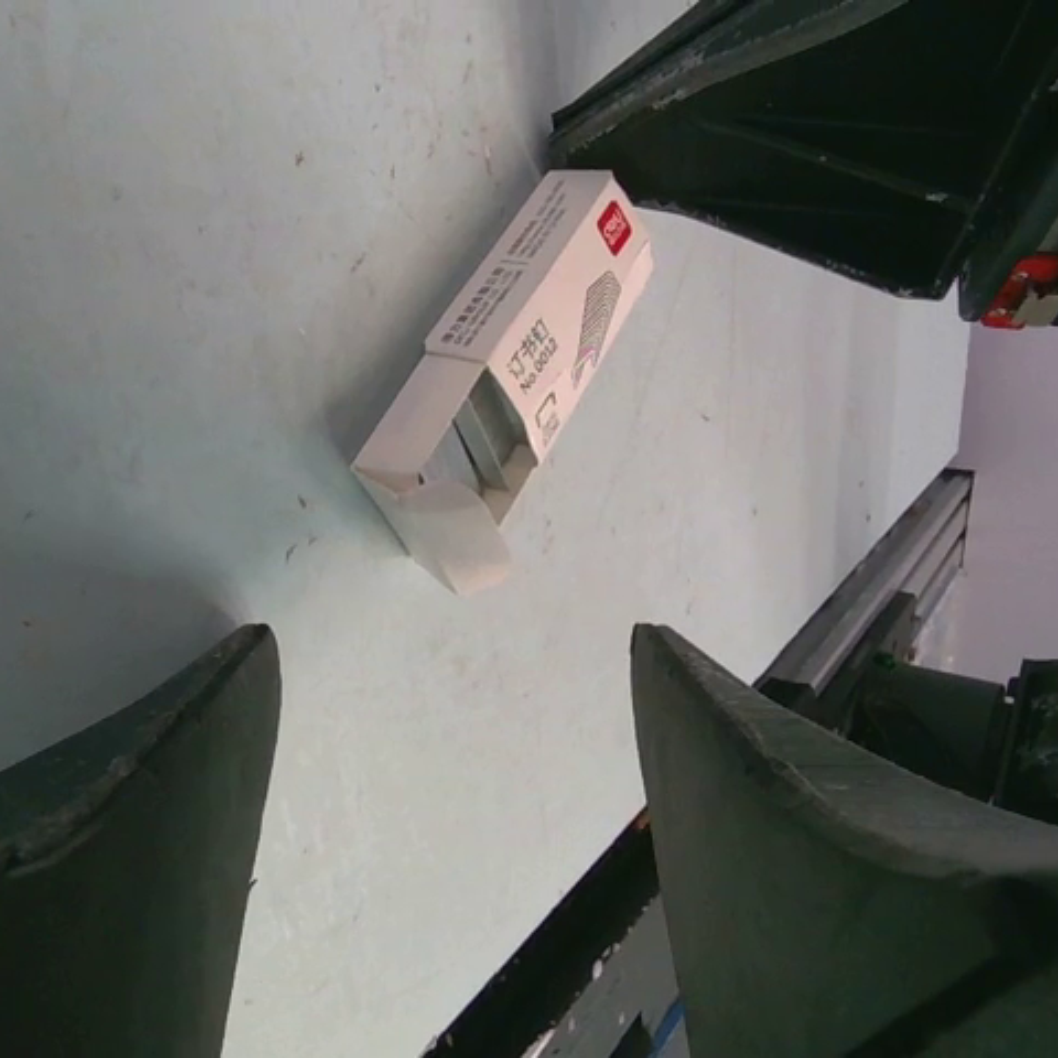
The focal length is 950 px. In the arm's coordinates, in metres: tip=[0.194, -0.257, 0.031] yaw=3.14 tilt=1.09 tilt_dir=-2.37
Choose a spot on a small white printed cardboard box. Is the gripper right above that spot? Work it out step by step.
Small white printed cardboard box: at (466, 435)
Where the gripper would land: (327, 616)
Offset right in the image ~ 0.023 m
Offset up in the image ~ 0.030 m
Image right, in the arm's axes = (cos(yaw), sin(yaw)) = (cos(3.14), sin(3.14)) = (-1.000, 0.002)
Image up, in the arm's axes = (-sin(yaw), cos(yaw)) = (-0.002, -1.000)
Move = offset right * image right + offset up * image up = 0.023 * (-1.000, 0.002) + 0.030 * (-0.002, -1.000) = (-0.023, -0.030) m
Goal = tip + move = (0.194, -0.257) + (-0.023, -0.030) = (0.171, -0.287) m
Distance to move = sqrt((-0.023)**2 + (-0.030)**2) = 0.038 m
Lined up (within 0.02 m)? 0.038 >= 0.02, so no
